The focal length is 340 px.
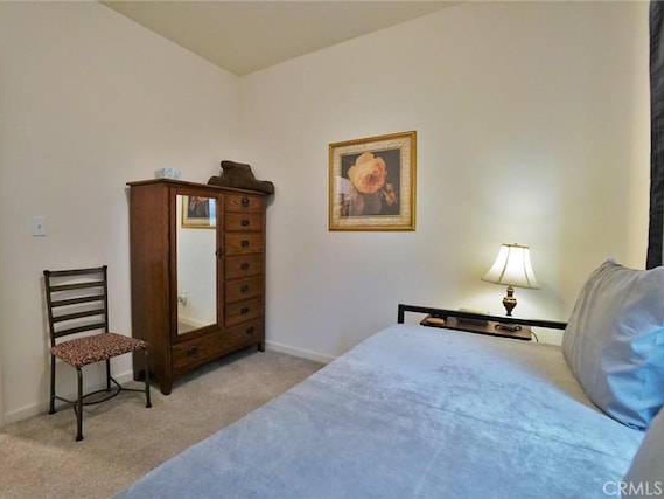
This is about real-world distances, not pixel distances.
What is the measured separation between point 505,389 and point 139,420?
201cm

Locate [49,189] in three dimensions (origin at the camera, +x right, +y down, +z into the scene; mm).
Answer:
(-1803, -380, 2124)

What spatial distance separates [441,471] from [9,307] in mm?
2469

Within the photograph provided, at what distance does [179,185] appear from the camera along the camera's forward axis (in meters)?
2.36

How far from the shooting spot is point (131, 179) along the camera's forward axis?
256 cm

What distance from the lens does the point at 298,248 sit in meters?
3.19

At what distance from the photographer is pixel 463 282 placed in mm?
2455

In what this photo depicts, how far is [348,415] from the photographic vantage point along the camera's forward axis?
3.32ft

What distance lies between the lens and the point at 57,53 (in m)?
2.14

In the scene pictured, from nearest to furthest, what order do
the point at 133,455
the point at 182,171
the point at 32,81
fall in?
the point at 133,455, the point at 32,81, the point at 182,171

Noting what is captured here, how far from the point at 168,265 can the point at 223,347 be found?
877 millimetres

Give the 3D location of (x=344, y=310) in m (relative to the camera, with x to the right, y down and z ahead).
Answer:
(0.11, 0.53, 2.97)

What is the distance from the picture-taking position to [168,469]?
0.76 metres

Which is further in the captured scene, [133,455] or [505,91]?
[505,91]

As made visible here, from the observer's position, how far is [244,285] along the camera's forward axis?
9.84 ft

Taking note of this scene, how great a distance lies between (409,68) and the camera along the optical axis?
8.64ft

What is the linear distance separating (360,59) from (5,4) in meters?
2.31

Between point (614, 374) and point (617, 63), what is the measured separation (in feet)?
6.21

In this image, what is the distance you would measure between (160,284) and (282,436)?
1811mm

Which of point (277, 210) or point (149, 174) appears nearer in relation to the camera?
point (149, 174)

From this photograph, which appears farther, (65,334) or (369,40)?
(369,40)

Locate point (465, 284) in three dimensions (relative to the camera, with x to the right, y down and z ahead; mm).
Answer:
(940, 248, 2451)

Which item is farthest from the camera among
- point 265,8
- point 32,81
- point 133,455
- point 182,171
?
point 182,171
